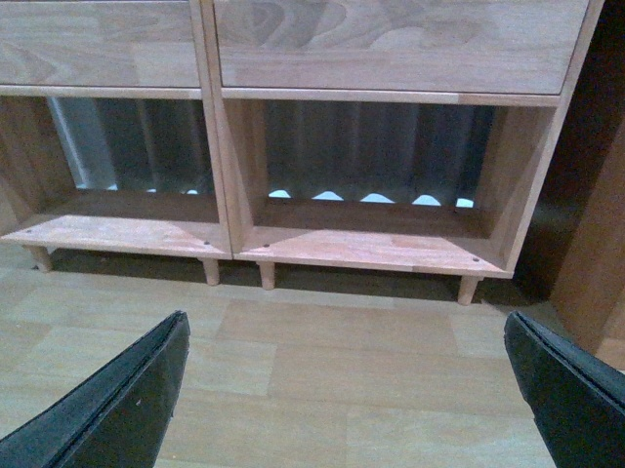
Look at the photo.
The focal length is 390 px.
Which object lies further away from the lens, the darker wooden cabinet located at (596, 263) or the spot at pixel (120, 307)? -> the spot at pixel (120, 307)
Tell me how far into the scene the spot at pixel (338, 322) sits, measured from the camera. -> The spot at pixel (338, 322) sits about 83.1 cm away.
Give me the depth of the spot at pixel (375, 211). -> I'd say 100.9 cm.
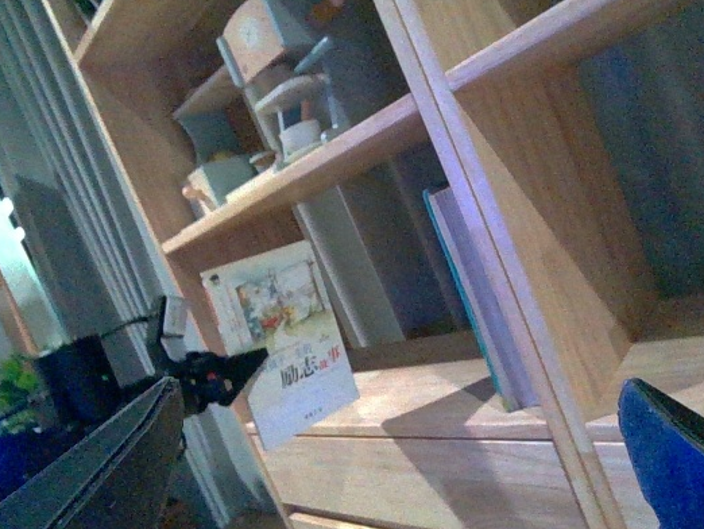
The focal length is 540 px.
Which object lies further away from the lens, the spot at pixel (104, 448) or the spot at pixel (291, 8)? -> the spot at pixel (291, 8)
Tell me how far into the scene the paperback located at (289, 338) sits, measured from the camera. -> The paperback located at (289, 338) sits about 57.0 cm away.
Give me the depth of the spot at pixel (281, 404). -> I'd say 56.3 cm.
